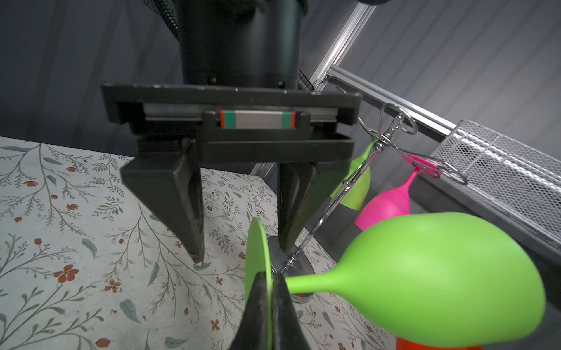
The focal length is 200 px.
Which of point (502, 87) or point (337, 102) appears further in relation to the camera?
point (502, 87)

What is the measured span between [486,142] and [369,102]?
0.31m

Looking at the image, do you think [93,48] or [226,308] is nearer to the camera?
[226,308]

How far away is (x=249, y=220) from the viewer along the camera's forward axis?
51.0cm

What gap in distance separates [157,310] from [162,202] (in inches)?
9.08

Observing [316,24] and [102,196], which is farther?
[316,24]

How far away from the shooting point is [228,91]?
0.227 ft

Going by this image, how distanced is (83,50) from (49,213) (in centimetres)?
25.4

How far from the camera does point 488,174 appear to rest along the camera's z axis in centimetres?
38.5

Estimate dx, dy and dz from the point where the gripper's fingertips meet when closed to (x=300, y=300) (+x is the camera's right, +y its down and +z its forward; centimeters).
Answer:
(6.1, 19.1, 29.6)

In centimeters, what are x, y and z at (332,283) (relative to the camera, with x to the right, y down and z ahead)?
(3.6, 6.1, 11.2)

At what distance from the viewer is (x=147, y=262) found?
0.28m

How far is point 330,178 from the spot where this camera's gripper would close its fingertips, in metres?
0.06

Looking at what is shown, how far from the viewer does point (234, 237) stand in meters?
0.42

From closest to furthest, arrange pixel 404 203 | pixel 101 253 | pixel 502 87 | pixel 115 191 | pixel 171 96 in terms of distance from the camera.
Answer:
pixel 171 96 < pixel 101 253 < pixel 115 191 < pixel 404 203 < pixel 502 87

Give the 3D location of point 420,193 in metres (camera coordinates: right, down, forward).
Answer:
(0.414, 0.058, 0.540)

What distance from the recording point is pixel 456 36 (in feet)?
1.75

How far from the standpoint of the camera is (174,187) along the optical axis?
0.08 metres

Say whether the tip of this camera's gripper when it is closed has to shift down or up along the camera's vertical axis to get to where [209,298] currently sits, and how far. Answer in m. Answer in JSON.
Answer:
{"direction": "down", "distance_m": 0.126}

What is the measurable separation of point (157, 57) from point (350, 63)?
0.61 m

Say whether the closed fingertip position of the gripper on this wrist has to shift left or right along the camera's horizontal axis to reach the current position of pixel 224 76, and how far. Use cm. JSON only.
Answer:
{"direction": "left", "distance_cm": 1.7}

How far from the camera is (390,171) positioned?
1.922 feet

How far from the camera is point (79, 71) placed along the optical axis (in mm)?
340

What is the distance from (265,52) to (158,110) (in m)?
0.04

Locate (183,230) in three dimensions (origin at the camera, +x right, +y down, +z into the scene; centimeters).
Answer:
(-4.3, 2.8, 9.8)

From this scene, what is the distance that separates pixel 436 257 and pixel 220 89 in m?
0.13

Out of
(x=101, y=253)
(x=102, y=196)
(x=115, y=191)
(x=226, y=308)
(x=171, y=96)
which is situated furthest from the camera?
(x=115, y=191)
